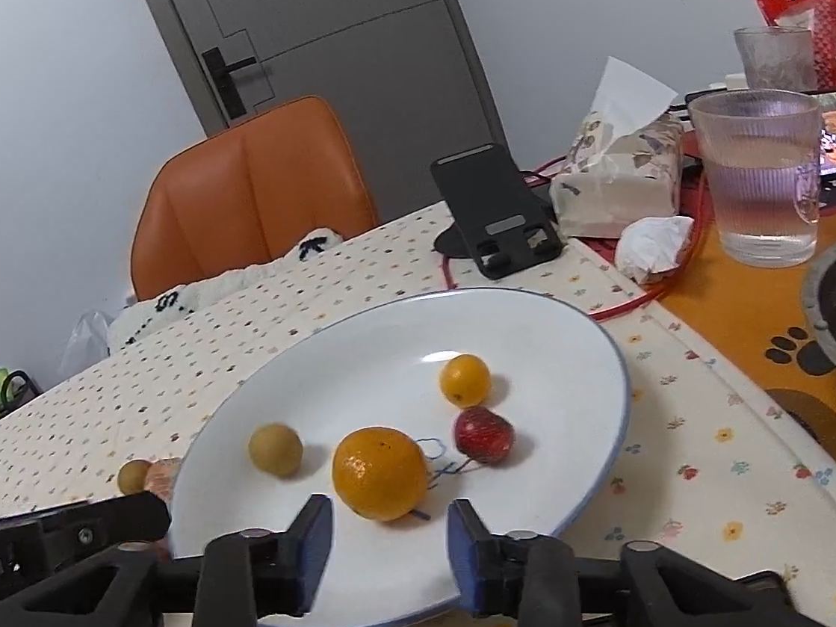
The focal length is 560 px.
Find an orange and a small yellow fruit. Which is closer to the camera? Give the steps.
Orange: pixel (381, 474), depth: about 20.9 cm
Small yellow fruit: pixel (465, 380), depth: about 26.1 cm
Depths: 20.9 < 26.1
Closer to the camera: orange
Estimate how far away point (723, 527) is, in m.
0.165
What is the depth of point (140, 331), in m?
0.842
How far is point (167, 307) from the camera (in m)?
0.828
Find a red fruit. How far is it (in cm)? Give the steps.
Pixel: (485, 437)
Edges: (455, 420), (510, 451)
Size in the image = sqrt((510 - 455)^2 + (451 - 420)^2) = 63 px
Real size: about 2.6 cm
Depth = focal length * real size / size in the image = 560 * 2.6 / 63 = 23.1 cm
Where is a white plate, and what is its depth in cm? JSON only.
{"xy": [369, 370], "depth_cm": 30.9}
